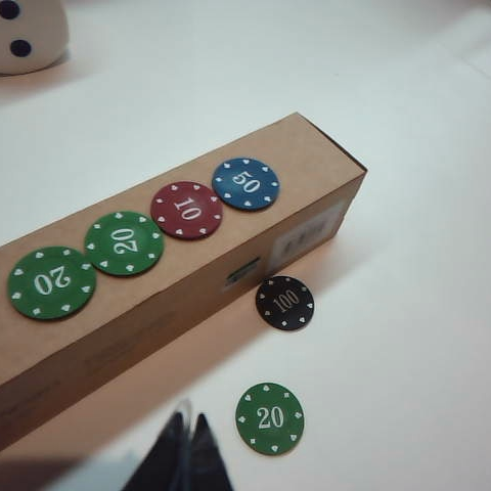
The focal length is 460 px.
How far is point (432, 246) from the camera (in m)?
0.347
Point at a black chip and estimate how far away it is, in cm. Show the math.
Pixel: (283, 301)
Edge pixels: (256, 303), (313, 303)
Apparent span = 313 − 256 = 57 px
True span ≈ 3.8 cm
Depth = focal length × true span / apparent span = 460 × 3.8 / 57 = 30.7 cm
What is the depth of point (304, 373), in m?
0.279
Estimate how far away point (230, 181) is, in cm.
26.4
